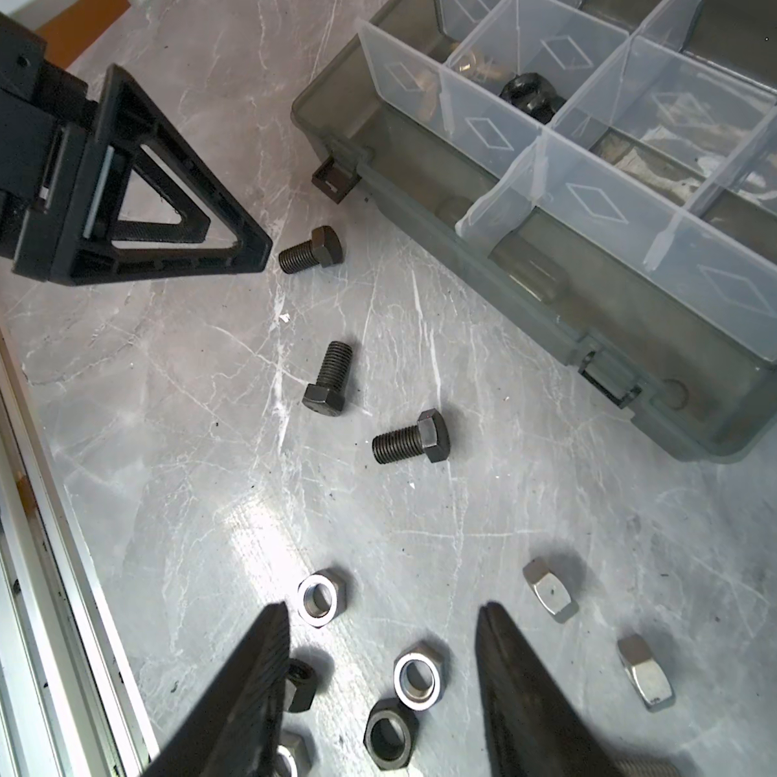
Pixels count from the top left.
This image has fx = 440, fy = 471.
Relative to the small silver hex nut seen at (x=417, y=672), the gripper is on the left.
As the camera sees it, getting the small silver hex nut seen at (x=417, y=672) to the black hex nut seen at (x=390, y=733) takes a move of 0.5 inches to the left, 1.0 inches down and 0.2 inches back.
